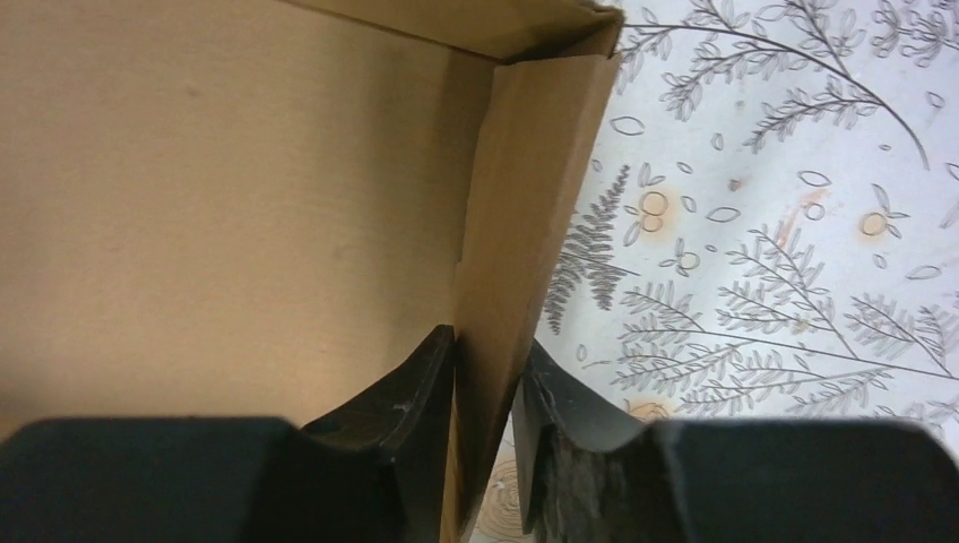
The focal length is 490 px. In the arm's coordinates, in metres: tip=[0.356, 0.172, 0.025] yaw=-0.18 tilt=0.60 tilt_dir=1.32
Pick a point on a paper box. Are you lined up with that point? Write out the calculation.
Paper box: pixel (270, 153)
Spot straight below the gripper: (481, 337)
Gap right in the image ~ -0.063 m
Gap up in the image ~ 0.055 m
Image right, in the arm's axes = (cos(yaw), sin(yaw)) = (cos(-0.18), sin(-0.18)) = (0.984, -0.179)
Image up, in the arm's axes = (-sin(yaw), cos(yaw)) = (0.179, 0.984)
Move = gap right * image right + gap up * image up = -0.063 * (0.984, -0.179) + 0.055 * (0.179, 0.984) = (-0.052, 0.065) m
Target = tip + move = (0.356, 0.172) + (-0.052, 0.065) = (0.304, 0.237) m
Length of the move = sqrt((-0.052)**2 + 0.065**2) = 0.083 m
Lined up (within 0.02 m)? 0.083 >= 0.02, so no
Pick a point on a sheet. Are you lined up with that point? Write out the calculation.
Sheet: pixel (753, 296)
Spot straight below the gripper: (481, 337)
Gap right in the image ~ 0.098 m
Gap up in the image ~ 0.003 m
Image right, in the arm's axes = (cos(yaw), sin(yaw)) = (cos(-0.18), sin(-0.18)) = (0.984, -0.179)
Image up, in the arm's axes = (-sin(yaw), cos(yaw)) = (0.179, 0.984)
Move = gap right * image right + gap up * image up = 0.098 * (0.984, -0.179) + 0.003 * (0.179, 0.984) = (0.097, -0.015) m
Target = tip + move = (0.356, 0.172) + (0.097, -0.015) = (0.453, 0.157) m
Length of the move = sqrt(0.097**2 + (-0.015)**2) = 0.098 m
Lined up (within 0.02 m)? 0.098 >= 0.02, so no
